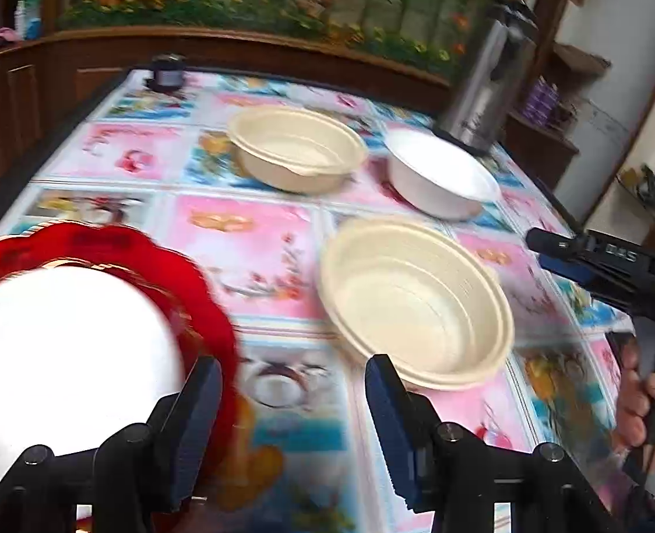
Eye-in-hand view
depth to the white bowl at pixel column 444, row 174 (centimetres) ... 45
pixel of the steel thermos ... column 491, row 74
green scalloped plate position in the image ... not in the image
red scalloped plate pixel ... column 205, row 308
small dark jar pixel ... column 168, row 71
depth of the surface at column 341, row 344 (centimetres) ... 24
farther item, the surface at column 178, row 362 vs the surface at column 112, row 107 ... surface at column 112, row 107
